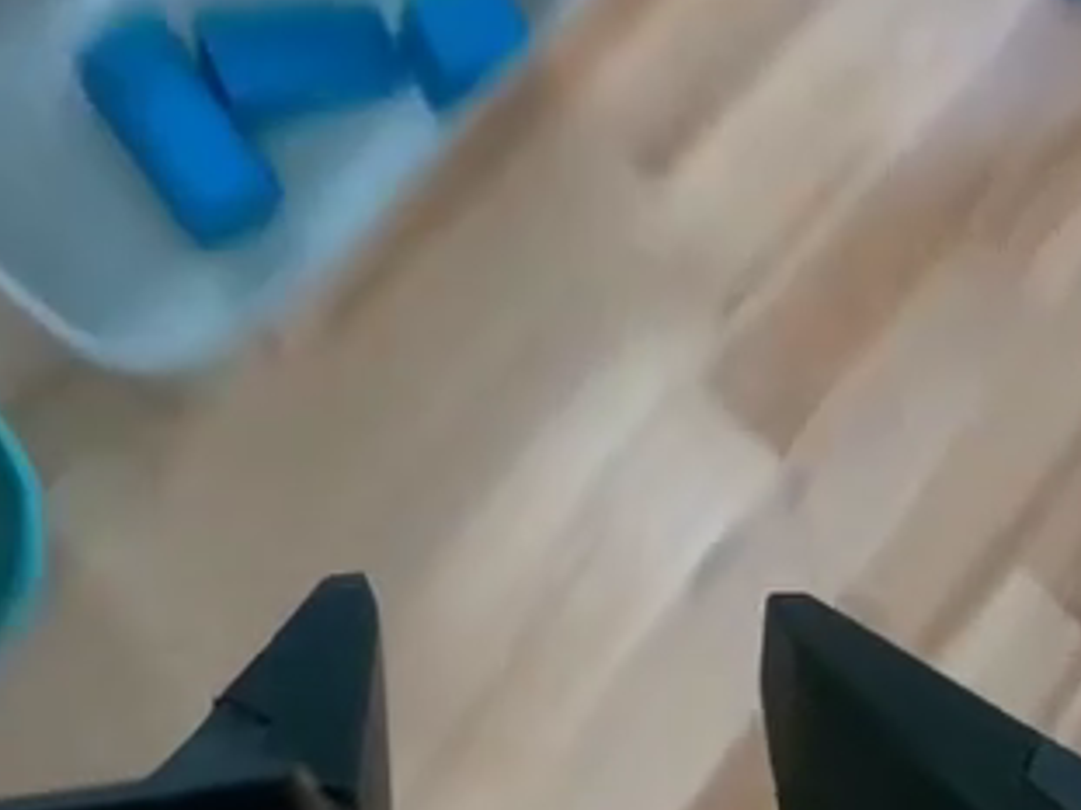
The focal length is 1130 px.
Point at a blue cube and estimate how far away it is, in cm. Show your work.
Position in the image: (467, 29)
Edge pixels: (408, 60), (519, 4)
Span in the image = √((519 − 408)² + (60 − 4)²) = 124 px
True span ≈ 3.8 cm
Depth = focal length × true span / span in the image = 1130 × 3.8 / 124 = 34.6 cm
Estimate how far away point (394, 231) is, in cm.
35.7
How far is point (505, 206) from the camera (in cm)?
36.7
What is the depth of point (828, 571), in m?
0.370
